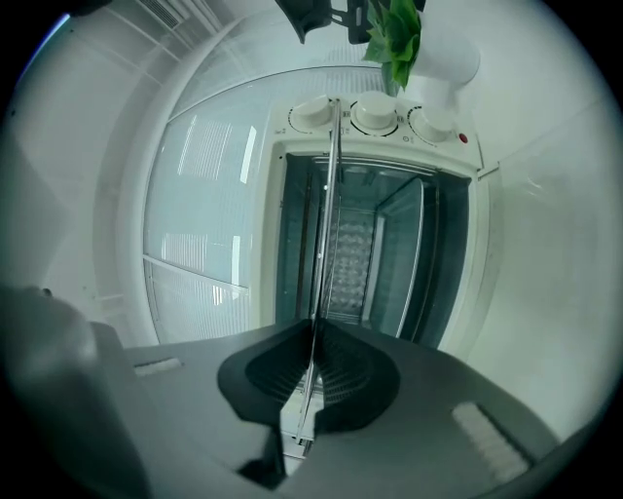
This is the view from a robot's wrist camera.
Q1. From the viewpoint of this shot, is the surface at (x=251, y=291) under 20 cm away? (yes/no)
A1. Yes.

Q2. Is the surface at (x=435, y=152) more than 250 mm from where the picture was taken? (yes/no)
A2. No.

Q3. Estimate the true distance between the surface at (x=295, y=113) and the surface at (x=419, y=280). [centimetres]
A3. 24.5 cm.

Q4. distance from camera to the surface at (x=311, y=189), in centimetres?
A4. 19.9 cm.

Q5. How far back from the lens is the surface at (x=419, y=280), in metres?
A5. 0.169 m.

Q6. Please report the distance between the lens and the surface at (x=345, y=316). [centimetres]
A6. 38.0 cm.

